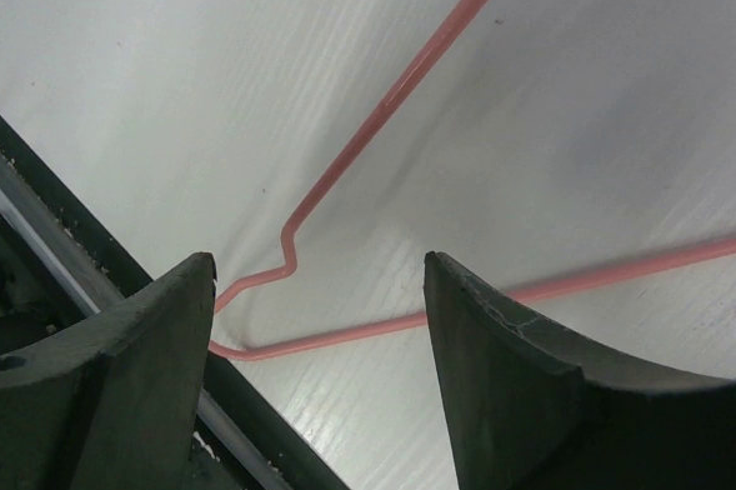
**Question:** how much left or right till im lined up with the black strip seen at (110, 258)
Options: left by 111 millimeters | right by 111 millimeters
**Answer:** left by 111 millimeters

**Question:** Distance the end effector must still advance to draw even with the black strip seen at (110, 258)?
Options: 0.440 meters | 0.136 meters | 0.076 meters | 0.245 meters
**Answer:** 0.076 meters

